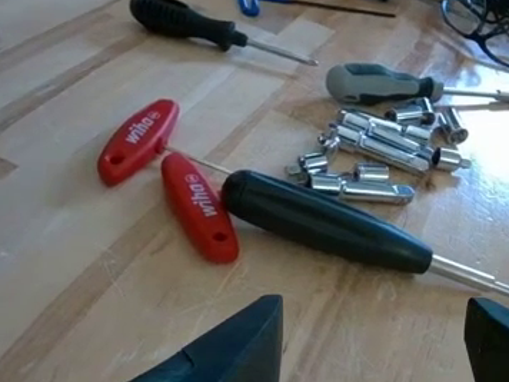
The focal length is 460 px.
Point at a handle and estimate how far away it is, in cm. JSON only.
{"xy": [280, 206], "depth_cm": 24.4}
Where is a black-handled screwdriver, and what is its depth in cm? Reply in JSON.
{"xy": [163, 13], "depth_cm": 36.4}
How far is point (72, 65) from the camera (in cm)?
32.5
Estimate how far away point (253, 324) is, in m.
0.087
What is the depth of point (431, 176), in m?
0.332
